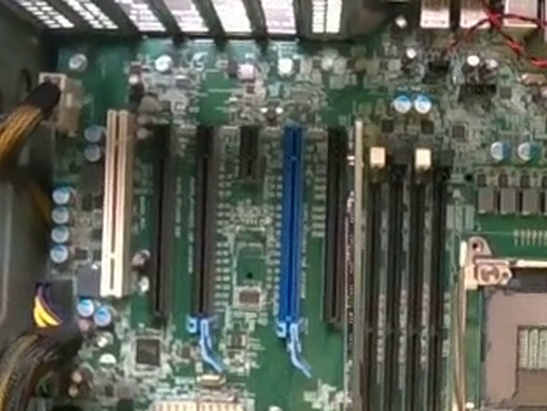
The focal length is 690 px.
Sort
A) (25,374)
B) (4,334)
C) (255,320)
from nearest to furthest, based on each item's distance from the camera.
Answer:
(25,374) < (4,334) < (255,320)

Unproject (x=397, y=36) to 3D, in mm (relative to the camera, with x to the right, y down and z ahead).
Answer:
(59, -81, 330)

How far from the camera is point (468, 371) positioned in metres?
0.321

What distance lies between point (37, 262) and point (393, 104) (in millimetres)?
185

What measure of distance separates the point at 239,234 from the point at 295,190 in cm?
3.5

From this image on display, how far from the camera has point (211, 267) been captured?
12.79 inches

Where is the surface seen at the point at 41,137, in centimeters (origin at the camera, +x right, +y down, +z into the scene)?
(-11.0, -3.2, 33.2)

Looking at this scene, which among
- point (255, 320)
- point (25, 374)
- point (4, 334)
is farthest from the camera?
point (255, 320)

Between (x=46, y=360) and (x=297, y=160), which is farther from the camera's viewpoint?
(x=297, y=160)

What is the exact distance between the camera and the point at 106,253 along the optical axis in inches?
12.59

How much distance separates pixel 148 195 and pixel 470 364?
0.567 feet

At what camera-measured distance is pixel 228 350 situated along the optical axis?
330 millimetres

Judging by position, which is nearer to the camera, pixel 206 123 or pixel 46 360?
pixel 46 360

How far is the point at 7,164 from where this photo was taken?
0.905 feet

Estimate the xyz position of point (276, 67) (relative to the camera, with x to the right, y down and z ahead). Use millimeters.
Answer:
(2, -66, 334)

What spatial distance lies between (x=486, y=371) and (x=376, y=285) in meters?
0.066

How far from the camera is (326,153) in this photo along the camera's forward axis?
0.323m

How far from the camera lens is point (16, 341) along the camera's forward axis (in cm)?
25.9

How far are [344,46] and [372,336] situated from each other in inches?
5.46

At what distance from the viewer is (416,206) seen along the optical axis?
325 millimetres

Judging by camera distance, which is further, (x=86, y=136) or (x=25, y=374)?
(x=86, y=136)

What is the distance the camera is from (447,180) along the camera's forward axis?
31.7cm

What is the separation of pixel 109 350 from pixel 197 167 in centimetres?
9.8
